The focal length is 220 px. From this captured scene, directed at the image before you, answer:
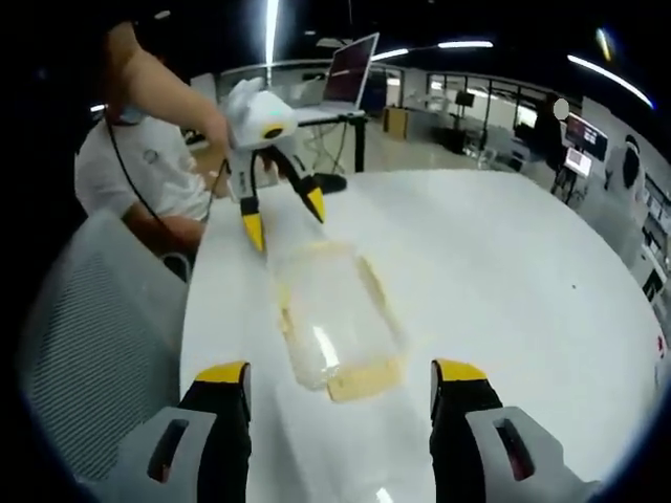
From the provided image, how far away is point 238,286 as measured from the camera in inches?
10.03

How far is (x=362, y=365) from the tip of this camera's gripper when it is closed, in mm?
70

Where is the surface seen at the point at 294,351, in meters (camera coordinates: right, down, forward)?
(-0.043, 0.088, 0.194)

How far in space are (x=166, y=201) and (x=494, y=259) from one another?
0.826 m

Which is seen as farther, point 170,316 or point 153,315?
point 170,316

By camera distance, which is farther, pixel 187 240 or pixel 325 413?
pixel 187 240

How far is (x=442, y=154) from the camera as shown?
3.234 meters

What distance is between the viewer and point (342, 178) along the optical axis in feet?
1.480

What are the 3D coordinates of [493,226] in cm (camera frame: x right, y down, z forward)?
(30.4, -6.2, 35.9)

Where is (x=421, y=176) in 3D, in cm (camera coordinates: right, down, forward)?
(22.0, -21.8, 53.6)

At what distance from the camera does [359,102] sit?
45.8 centimetres

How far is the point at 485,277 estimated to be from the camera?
0.857 ft

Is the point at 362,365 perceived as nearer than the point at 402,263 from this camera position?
Yes

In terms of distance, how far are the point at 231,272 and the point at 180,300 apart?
8.3 centimetres

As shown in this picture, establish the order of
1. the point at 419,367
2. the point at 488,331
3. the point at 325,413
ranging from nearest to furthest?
the point at 325,413 → the point at 419,367 → the point at 488,331

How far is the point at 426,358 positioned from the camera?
18.4 centimetres

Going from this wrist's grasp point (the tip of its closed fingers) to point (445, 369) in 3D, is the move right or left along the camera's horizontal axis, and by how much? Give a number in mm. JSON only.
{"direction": "right", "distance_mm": 41}

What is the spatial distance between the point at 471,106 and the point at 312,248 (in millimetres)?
4665

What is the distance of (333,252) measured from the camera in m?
0.302

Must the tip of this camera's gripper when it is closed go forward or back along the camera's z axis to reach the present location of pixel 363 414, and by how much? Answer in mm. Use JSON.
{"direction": "forward", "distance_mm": 22}

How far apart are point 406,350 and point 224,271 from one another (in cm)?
24.4

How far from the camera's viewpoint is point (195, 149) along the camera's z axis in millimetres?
1302

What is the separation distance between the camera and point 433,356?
0.185 m

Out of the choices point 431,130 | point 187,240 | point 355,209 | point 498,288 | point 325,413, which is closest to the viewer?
point 325,413

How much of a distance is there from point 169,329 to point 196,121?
27.3 cm

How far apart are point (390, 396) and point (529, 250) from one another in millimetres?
372

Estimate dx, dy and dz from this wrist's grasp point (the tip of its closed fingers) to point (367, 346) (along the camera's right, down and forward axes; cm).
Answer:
(1.5, 2.8, 7.0)
